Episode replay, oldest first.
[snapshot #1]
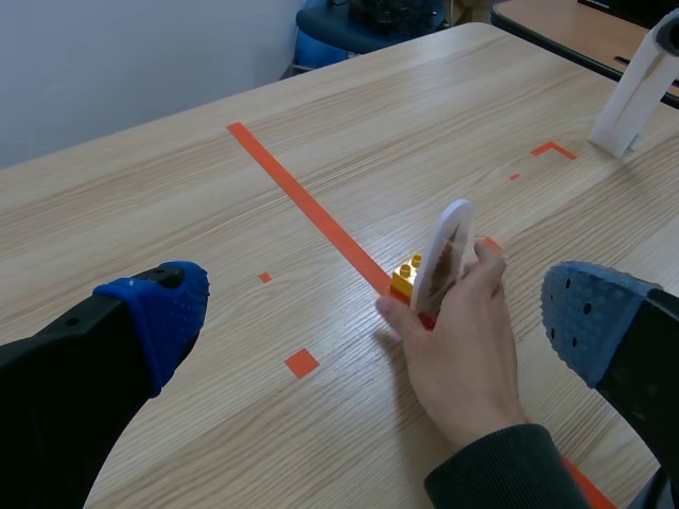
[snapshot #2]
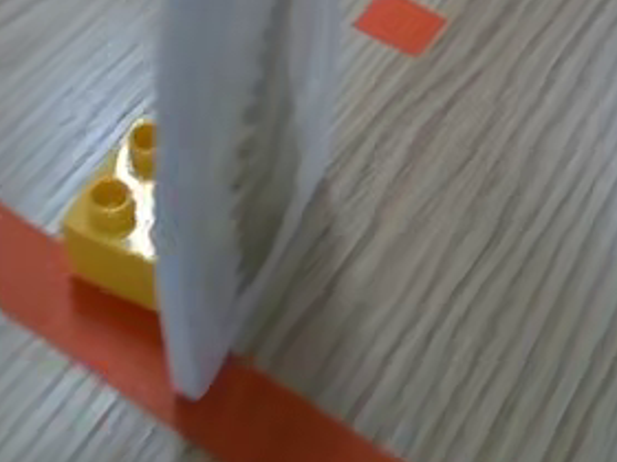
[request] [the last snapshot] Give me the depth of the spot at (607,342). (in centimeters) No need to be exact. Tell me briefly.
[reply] It's 18 centimetres away.
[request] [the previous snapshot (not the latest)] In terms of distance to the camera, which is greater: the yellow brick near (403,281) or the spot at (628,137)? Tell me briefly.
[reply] The spot at (628,137) lies farther out.
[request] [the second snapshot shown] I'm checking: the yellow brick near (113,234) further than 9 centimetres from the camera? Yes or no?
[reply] yes
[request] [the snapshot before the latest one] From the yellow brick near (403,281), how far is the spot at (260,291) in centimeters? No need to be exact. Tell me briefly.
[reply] ~12 centimetres
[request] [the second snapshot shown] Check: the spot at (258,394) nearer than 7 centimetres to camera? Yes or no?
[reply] no
